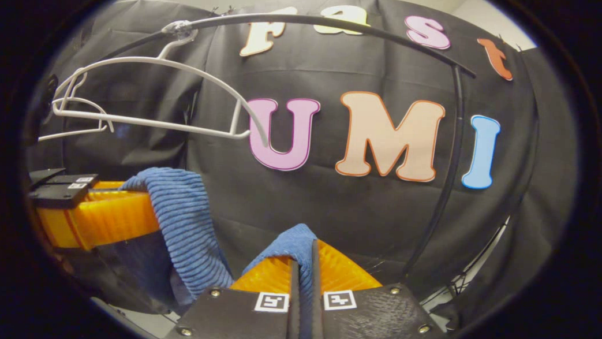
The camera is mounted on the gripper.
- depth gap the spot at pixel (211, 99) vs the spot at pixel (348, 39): 0.204 m
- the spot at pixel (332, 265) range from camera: 0.099 m
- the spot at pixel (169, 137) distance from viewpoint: 0.639 m
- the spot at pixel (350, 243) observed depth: 0.601 m
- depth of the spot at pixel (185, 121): 0.732 m
